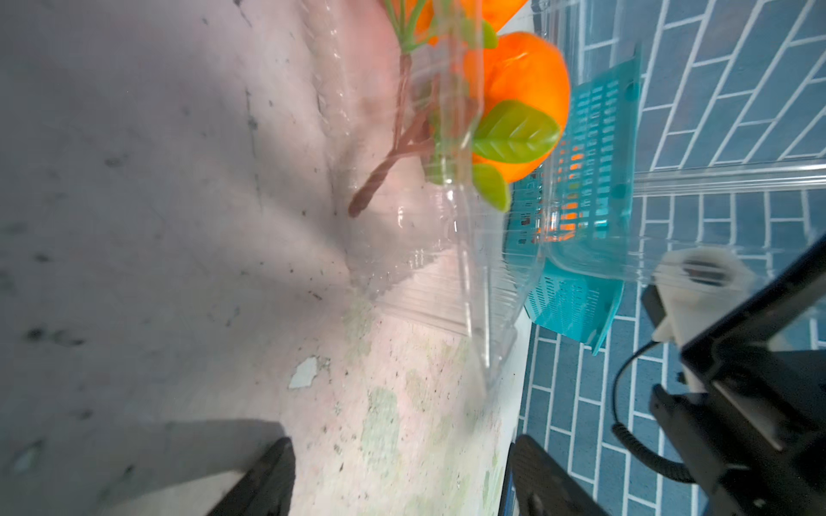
### Report the horizontal and vertical correction that brings the gripper in line with the teal basket at (569, 217).
Right: 0.160 m, up: 0.008 m

### Along the approach vector, what's the offset from the TCP to the teal basket at (569, 217)?
0.209 m

